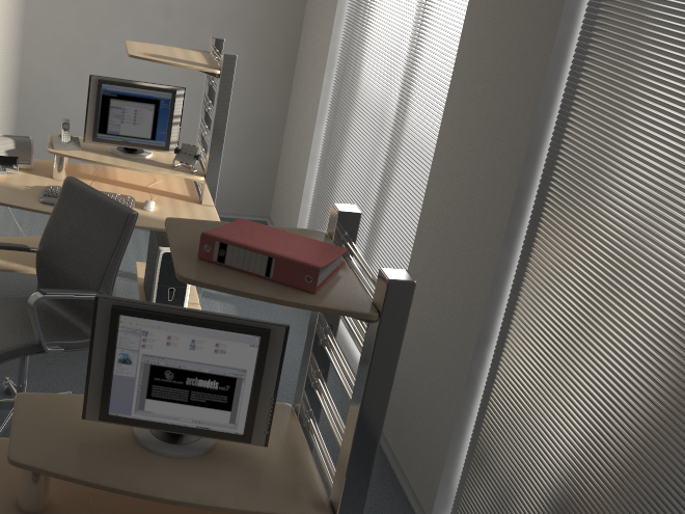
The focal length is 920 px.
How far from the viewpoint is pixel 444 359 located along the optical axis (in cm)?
391

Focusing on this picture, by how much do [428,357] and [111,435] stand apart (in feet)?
6.01

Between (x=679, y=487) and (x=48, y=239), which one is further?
(x=48, y=239)

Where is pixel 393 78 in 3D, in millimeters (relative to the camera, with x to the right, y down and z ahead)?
(276, -963, 4955)

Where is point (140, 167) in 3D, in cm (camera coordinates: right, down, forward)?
(-108, -48, 485)

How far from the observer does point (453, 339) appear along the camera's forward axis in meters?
3.85

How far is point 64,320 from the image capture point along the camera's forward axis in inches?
155

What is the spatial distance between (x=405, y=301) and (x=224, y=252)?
1.52ft

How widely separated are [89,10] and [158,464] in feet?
14.8

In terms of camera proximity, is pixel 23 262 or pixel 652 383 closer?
pixel 652 383

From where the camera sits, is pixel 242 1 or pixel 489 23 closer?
pixel 489 23

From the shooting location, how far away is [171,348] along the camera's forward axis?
2440mm

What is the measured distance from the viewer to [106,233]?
381cm

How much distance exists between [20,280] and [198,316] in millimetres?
3279

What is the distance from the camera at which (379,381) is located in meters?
2.30

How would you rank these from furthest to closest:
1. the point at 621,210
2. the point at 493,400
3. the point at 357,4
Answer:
the point at 357,4 > the point at 493,400 > the point at 621,210

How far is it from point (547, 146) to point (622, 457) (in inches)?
44.7

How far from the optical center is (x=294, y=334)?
17.6ft

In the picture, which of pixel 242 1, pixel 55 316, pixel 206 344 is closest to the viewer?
pixel 206 344

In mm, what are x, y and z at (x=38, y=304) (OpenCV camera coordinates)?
(-1353, 214, 4032)

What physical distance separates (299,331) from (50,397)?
9.26ft

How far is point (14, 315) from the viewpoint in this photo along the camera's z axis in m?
3.82

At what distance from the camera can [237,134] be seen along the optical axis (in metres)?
6.79
